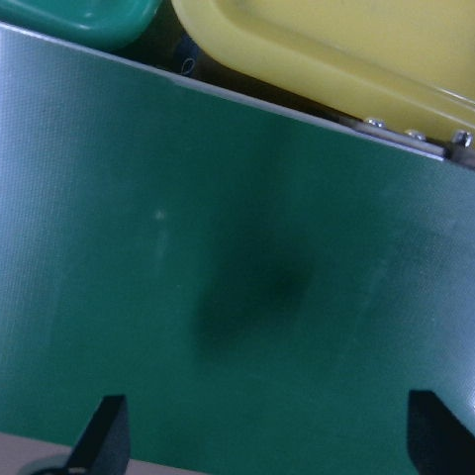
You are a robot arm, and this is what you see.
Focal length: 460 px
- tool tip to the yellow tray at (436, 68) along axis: 6.3 cm
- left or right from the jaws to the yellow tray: right
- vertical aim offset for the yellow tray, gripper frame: up: 12.8 cm
